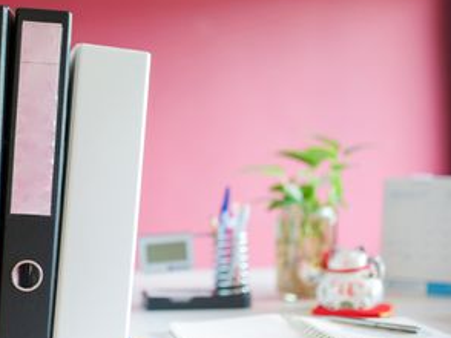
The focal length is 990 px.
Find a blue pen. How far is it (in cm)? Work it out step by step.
Position in the image: (223, 243)
Endpoints: (221, 286), (226, 188)
Apparent span = sqrt((226 - 221)^2 + (286 - 188)^2) = 98 px
Real span ≈ 12.2 cm
Depth = focal length * real span / apparent span = 990 * 12.2 / 98 = 123.2 cm
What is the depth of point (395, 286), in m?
1.322
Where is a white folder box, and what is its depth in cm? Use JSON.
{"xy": [100, 205], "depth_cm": 87.5}
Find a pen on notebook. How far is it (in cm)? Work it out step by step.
Position in the image: (378, 324)
Endpoints: (329, 318), (419, 329)
Apparent span = sqrt((419 - 329)^2 + (329 - 318)^2) = 91 px
Real span ≈ 9.1 cm
Depth = focal length * real span / apparent span = 990 * 9.1 / 91 = 99.0 cm
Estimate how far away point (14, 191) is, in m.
0.866
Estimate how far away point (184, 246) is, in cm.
125.6
